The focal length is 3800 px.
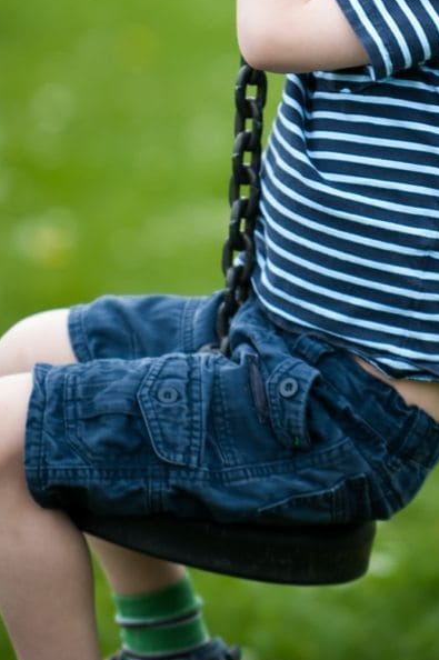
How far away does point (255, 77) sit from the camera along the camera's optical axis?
22.3 ft

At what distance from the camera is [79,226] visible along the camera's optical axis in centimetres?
2004

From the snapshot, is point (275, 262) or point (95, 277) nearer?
point (275, 262)

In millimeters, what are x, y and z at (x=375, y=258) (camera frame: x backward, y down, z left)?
(-6479, -122, -265)

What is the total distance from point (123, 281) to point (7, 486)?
11863mm

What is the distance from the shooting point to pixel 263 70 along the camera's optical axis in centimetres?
657

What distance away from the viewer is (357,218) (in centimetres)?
644

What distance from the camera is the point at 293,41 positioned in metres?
6.25

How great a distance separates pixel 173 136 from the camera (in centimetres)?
2252

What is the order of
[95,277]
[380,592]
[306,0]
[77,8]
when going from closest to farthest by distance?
[306,0], [380,592], [95,277], [77,8]

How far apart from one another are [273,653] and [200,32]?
1362 cm

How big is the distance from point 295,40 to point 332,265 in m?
0.48

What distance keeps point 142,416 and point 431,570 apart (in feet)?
21.2

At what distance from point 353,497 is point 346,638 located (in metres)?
5.67

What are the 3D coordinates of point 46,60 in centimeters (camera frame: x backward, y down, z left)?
(-2527, -179, 115)

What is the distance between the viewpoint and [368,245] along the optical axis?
6463mm

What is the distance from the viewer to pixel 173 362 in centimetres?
668

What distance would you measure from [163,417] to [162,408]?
0.02 m

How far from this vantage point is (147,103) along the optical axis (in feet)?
77.1

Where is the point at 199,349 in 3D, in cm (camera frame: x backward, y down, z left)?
(-702, 4, 4)

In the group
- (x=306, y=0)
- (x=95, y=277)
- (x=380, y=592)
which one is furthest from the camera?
(x=95, y=277)

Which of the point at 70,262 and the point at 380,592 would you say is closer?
the point at 380,592

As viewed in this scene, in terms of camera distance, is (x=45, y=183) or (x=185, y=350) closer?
(x=185, y=350)
